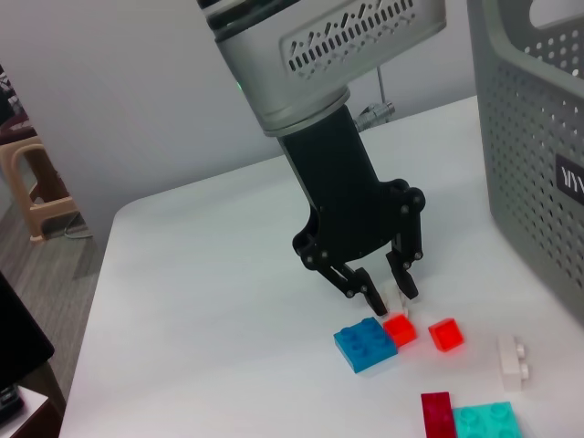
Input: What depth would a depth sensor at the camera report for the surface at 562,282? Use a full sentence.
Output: The photo places the surface at 562,282 at a depth of 343 mm.
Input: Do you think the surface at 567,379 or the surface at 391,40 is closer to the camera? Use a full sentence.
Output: Comparing the surface at 567,379 and the surface at 391,40, the smaller distance from the camera belongs to the surface at 391,40.
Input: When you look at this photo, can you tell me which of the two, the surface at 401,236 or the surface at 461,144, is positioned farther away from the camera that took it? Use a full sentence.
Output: For the surface at 401,236 versus the surface at 461,144, the deeper object is the surface at 461,144.
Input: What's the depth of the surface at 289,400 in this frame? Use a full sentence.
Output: The photo places the surface at 289,400 at a depth of 355 mm.
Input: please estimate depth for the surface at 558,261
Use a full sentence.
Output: The camera's distance to the surface at 558,261 comes out to 339 mm.
